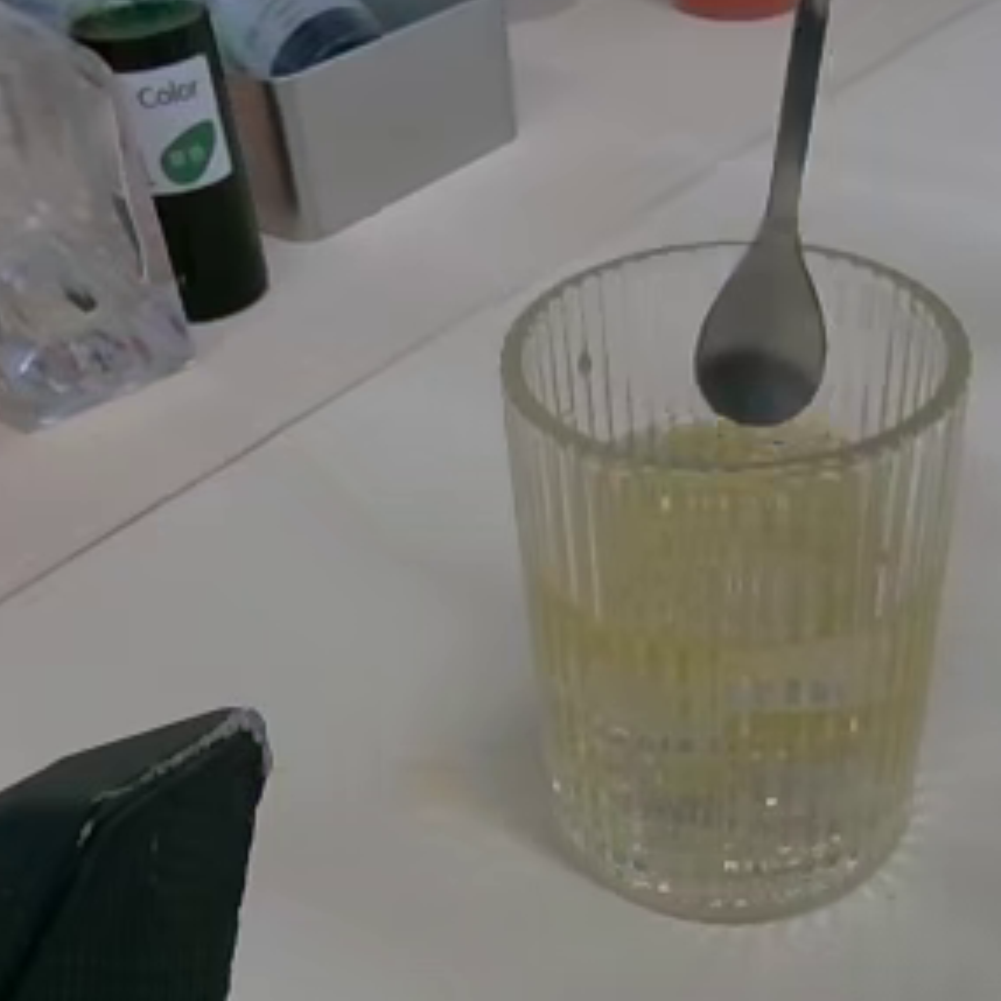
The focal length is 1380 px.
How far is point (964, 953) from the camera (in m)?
0.23
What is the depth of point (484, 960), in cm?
23.6
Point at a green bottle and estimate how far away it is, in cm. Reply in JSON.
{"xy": [134, 12], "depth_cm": 36.2}
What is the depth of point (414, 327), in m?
0.41
